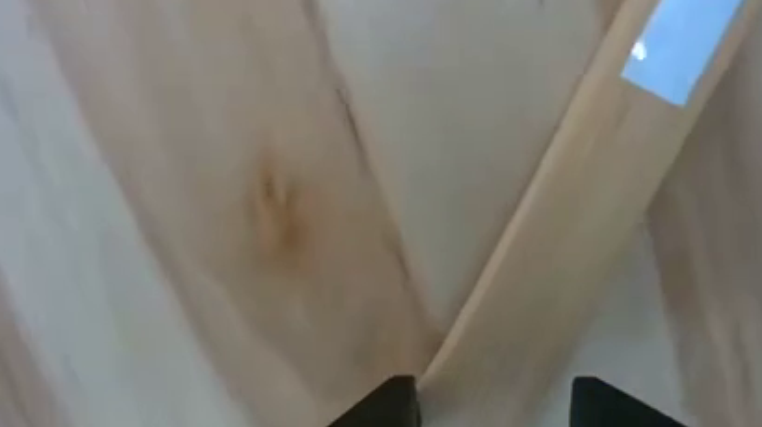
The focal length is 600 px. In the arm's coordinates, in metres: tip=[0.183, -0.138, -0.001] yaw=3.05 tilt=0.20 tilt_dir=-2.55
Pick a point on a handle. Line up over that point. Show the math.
Handle: pixel (565, 271)
Going straight down, the gripper lands at: (493, 397)
Gap right in the image ≈ 0.012 m
Gap up in the image ≈ 0.023 m
Image right, in the arm's axes = (cos(yaw), sin(yaw)) = (cos(3.05), sin(3.05)) = (-0.996, 0.091)
Image up, in the arm's axes = (-sin(yaw), cos(yaw)) = (-0.091, -0.996)
Move = gap right × image right + gap up × image up = 0.012 × (-0.996, 0.091) + 0.023 × (-0.091, -0.996) = (-0.014, -0.022) m
Target = tip + move = (0.183, -0.138) + (-0.014, -0.022) = (0.169, -0.160) m
Length of the move = √((-0.014)² + (-0.022)²) = 0.026 m
Lined up before moving (within 0.02 m)? 0.026 ≥ 0.02, so no
